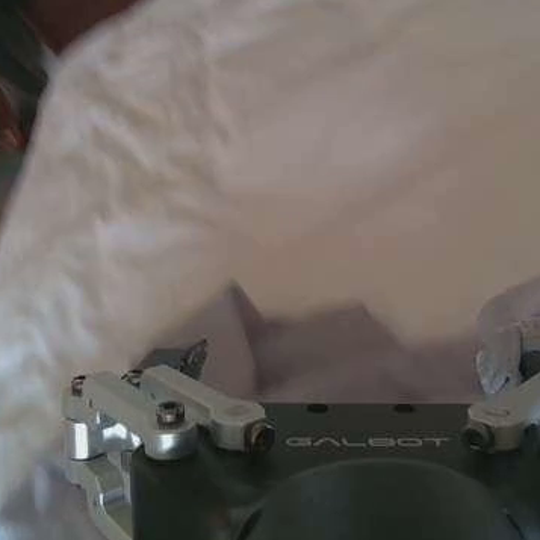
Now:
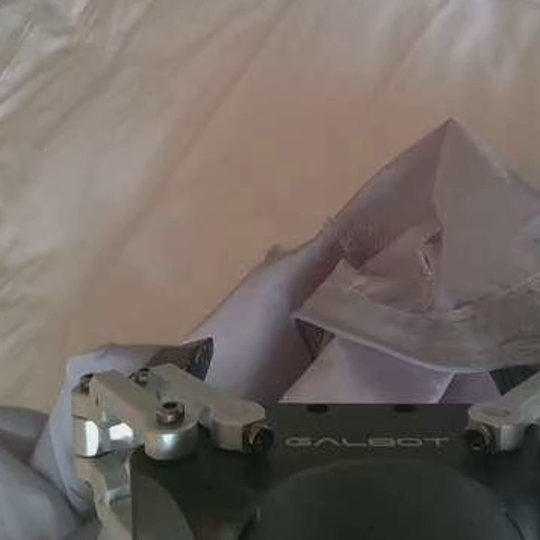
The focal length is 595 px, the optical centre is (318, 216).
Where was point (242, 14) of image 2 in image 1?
[537, 48]
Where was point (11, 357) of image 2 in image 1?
[210, 274]
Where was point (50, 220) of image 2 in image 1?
[277, 163]
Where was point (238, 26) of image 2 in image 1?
[528, 58]
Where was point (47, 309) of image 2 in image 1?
[255, 246]
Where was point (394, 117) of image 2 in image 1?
out of view
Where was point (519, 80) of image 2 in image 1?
out of view
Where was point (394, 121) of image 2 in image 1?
out of view
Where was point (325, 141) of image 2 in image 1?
out of view
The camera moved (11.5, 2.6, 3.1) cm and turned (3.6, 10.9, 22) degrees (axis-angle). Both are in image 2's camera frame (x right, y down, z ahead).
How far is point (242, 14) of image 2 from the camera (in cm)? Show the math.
Match in image 1: (537, 48)
Lens distortion: small
Corrected for the turn = (537, 48) rotated by (-3.6, -10.9, -22) degrees = (349, 48)
Parallax in x = 349 - 242 = 107 px
Pixels from centre = 349 - 318 = 31 px
Depth = (focal length × move right - pixels from centre × move ahead) / parallax = (595 × 11.5 - 31 × 3.1) / 107 = (6842.5 - 96.1) / 107 = 6746.4 / 107 = 63.1 cm
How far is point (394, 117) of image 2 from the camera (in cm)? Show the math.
Match in image 1: out of view, so can't triangulate
Estimated depth ≈ 41.9 cm
